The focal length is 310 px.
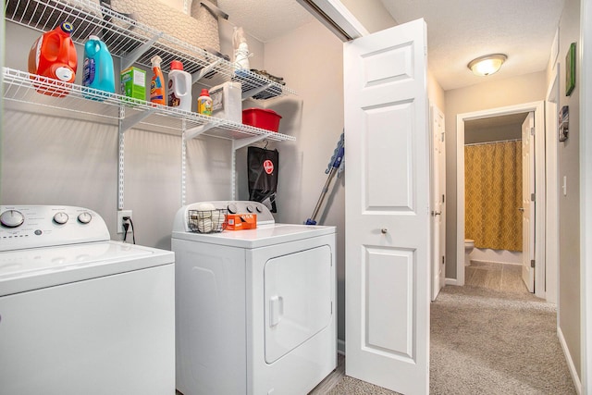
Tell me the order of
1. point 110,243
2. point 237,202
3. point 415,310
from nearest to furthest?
point 110,243
point 415,310
point 237,202

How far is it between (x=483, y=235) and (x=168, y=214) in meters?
5.16

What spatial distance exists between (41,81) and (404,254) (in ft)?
5.89

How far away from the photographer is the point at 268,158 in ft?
7.73

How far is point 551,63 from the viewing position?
295 centimetres

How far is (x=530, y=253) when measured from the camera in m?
3.57

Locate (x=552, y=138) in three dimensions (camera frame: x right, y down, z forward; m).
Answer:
(2.66, -0.61, 3.21)

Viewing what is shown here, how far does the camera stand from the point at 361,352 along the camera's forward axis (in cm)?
183

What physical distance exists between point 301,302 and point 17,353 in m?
1.11

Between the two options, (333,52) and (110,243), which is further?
(333,52)

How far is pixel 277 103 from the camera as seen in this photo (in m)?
2.55

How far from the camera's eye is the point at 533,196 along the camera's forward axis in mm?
3484

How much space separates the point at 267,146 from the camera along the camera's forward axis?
99.3 inches

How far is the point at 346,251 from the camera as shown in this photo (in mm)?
1893

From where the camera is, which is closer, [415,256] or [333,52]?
[415,256]

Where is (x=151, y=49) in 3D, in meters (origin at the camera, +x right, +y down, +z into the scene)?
(-0.78, -0.80, 1.68)

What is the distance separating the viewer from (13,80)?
1153 millimetres

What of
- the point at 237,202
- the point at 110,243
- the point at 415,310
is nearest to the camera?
the point at 110,243

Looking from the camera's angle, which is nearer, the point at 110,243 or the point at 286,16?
the point at 110,243

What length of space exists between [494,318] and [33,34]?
3.71 metres

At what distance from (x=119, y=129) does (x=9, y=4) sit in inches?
24.6

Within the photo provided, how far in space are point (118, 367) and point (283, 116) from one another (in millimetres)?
1997

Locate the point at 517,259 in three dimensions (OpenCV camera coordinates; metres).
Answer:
(3.55, 0.99, 4.98)
